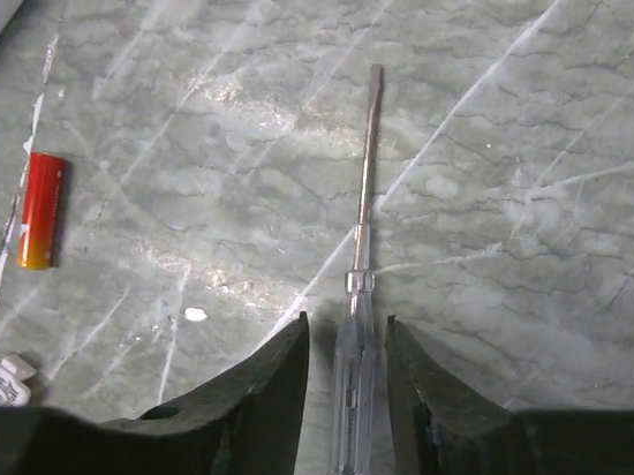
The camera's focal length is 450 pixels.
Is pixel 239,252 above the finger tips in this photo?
Yes
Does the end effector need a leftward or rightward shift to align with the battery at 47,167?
Left
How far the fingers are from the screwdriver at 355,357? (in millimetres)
11 millimetres
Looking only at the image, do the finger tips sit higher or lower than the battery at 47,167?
Lower
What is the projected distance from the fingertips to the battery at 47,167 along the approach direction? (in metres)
0.051 metres
